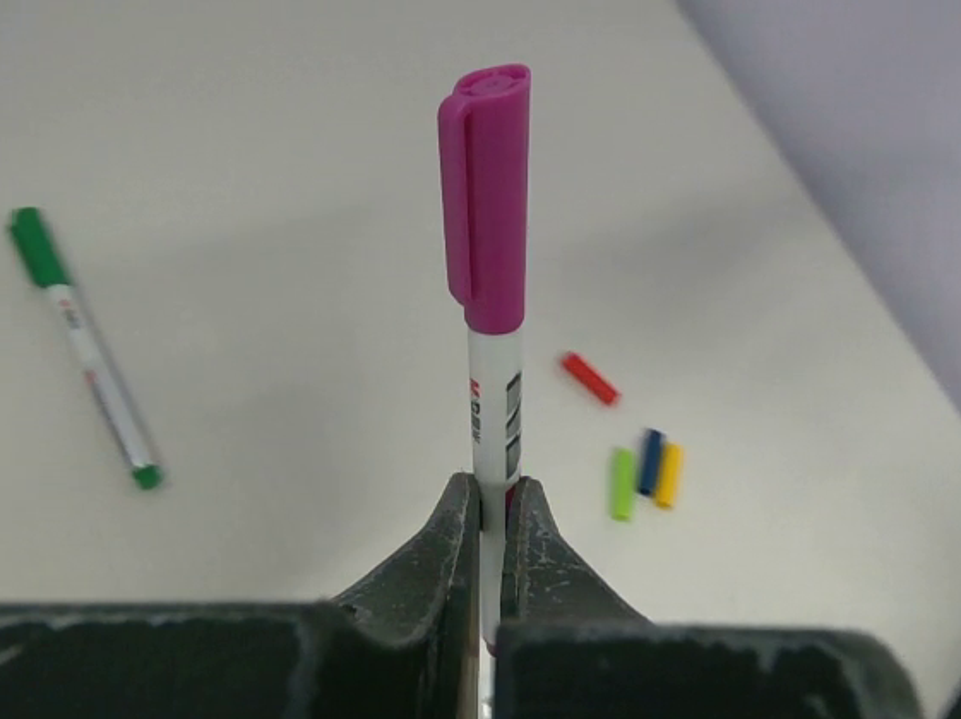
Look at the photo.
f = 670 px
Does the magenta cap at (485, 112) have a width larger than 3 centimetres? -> no
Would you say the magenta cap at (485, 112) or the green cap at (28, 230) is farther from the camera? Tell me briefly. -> Farther: the green cap
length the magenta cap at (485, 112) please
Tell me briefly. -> My estimate is 4.1 centimetres.
